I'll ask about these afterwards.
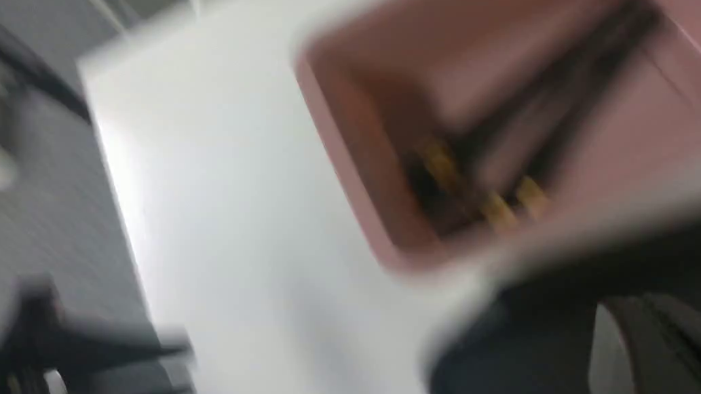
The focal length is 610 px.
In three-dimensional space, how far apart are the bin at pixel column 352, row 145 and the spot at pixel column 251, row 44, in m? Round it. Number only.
0.23
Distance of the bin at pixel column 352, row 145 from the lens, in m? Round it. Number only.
0.45
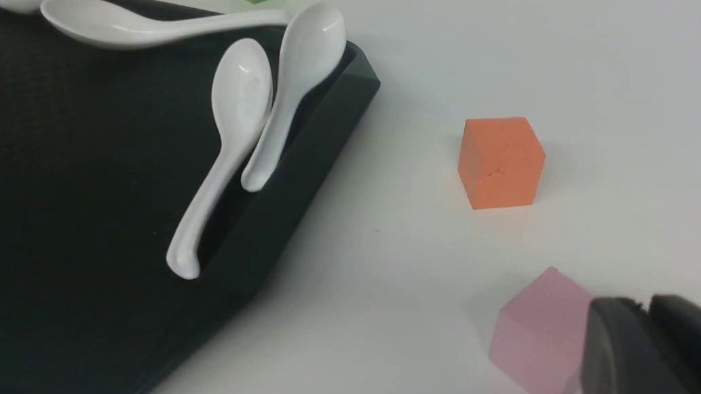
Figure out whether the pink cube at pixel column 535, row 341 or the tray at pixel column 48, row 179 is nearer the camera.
pink cube
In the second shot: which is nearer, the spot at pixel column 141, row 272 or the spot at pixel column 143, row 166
spot at pixel column 141, row 272
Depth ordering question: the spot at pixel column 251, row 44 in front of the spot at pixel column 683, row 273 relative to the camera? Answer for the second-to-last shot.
No
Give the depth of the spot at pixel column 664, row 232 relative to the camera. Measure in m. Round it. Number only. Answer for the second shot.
0.30
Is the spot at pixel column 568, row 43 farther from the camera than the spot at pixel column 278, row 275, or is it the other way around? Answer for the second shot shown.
spot at pixel column 568, row 43
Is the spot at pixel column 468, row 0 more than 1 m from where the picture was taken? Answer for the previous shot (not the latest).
No
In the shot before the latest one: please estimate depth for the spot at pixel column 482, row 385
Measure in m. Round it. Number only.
0.42
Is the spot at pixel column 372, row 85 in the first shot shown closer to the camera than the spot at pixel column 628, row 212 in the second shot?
No
